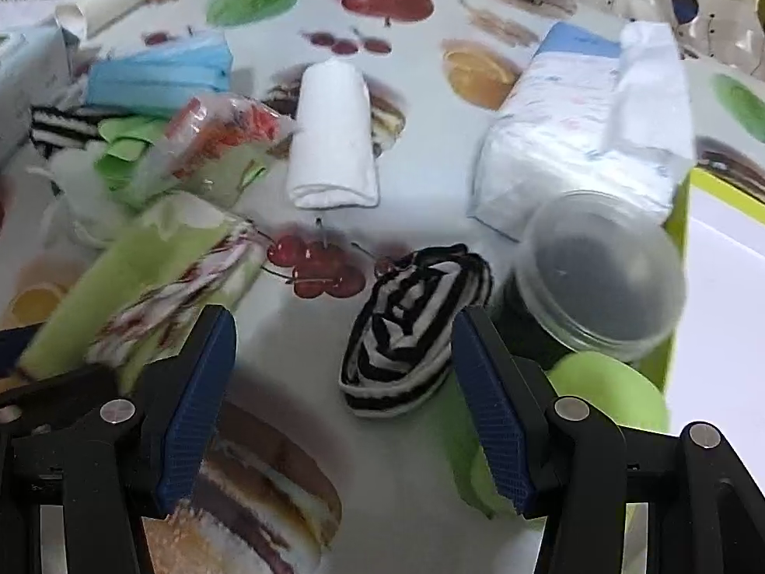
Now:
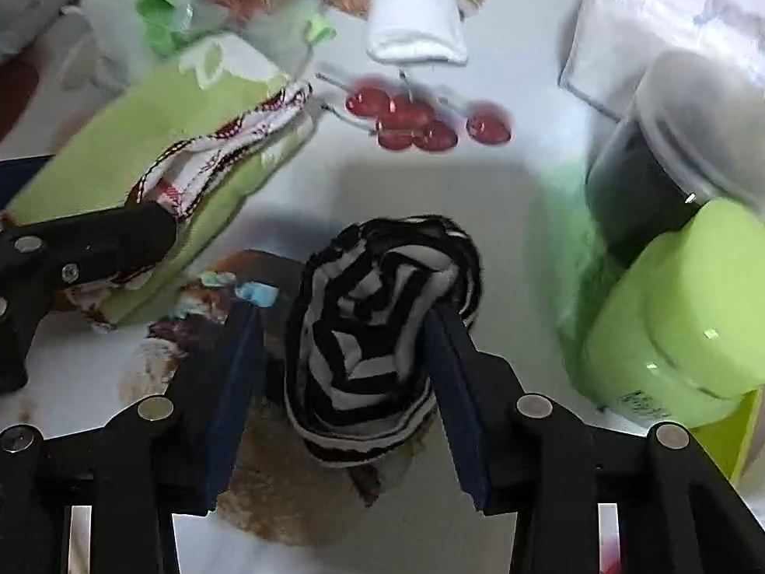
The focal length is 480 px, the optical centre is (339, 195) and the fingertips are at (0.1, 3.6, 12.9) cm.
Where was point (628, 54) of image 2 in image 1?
[527, 192]
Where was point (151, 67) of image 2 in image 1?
[117, 223]
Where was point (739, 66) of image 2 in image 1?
[635, 195]
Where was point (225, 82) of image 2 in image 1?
[183, 233]
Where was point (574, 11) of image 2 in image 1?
[482, 143]
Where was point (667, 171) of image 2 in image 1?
[541, 324]
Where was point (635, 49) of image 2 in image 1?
[533, 187]
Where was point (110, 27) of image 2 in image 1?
[76, 190]
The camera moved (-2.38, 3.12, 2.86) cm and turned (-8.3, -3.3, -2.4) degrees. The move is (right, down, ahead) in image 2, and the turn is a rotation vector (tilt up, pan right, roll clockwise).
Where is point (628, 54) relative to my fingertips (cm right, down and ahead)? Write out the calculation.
Match in image 1: (527, 192)
Lens distortion: too large to triangulate
Estimated depth: about 16.4 cm
Right of the camera: about 11.8 cm
Down from the camera: about -5.8 cm
From the fingertips = (right, down, depth) - fingertips = (11.8, -5.8, 16.4) - (0.1, 3.6, 12.9) = (11.7, -9.4, 3.5) cm
Between the fingers? no
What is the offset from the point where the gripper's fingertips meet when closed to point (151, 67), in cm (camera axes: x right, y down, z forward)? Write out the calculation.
Match in image 1: (117, 223)
Lens distortion: too large to triangulate
Estimated depth: about 16.5 cm
Right of the camera: about -7.0 cm
Down from the camera: about -4.8 cm
From the fingertips = (right, down, depth) - fingertips = (-7.0, -4.8, 16.5) - (0.1, 3.6, 12.9) = (-7.1, -8.4, 3.6) cm
Between the fingers? no
